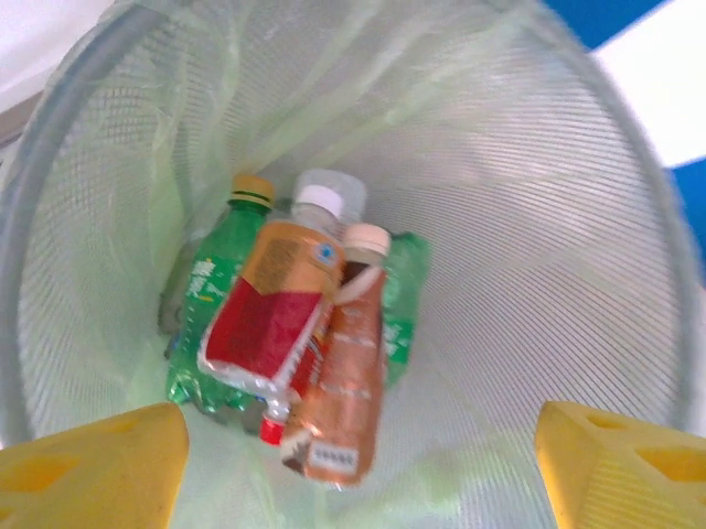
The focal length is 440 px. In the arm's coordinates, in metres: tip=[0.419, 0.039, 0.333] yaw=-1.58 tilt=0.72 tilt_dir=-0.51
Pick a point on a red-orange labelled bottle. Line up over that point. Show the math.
Red-orange labelled bottle: at (271, 321)
Where the gripper would land: (255, 377)
Gap right in the image ≈ 0.009 m
Gap up in the image ≈ 0.028 m
Image right, in the arm's axes = (cos(yaw), sin(yaw)) = (cos(-1.58), sin(-1.58)) = (-0.009, -1.000)
Image up, in the arm's axes = (-sin(yaw), cos(yaw)) = (1.000, -0.009)
Move = gap right × image right + gap up × image up = 0.009 × (-0.009, -1.000) + 0.028 × (1.000, -0.009) = (0.028, -0.009) m
Target = tip + move = (0.419, 0.039) + (0.028, -0.009) = (0.447, 0.030) m
Distance to move = √(0.028² + (-0.009)²) = 0.029 m
Lined up before the move (within 0.02 m)? 0.029 ≥ 0.02, so no
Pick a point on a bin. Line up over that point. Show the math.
Bin: at (552, 187)
Where the gripper would land: (255, 377)
Gap right in the image ≈ 0.141 m
Gap up in the image ≈ 0.095 m
Image right, in the arm's axes = (cos(yaw), sin(yaw)) = (cos(-1.58), sin(-1.58)) = (-0.009, -1.000)
Image up, in the arm's axes = (-sin(yaw), cos(yaw)) = (1.000, -0.009)
Move = gap right × image right + gap up × image up = 0.141 × (-0.009, -1.000) + 0.095 × (1.000, -0.009) = (0.094, -0.142) m
Target = tip + move = (0.419, 0.039) + (0.094, -0.142) = (0.513, -0.103) m
Distance to move = √(0.094² + (-0.142)²) = 0.170 m
Lined up before the move (within 0.02 m)? 0.170 ≥ 0.02, so no
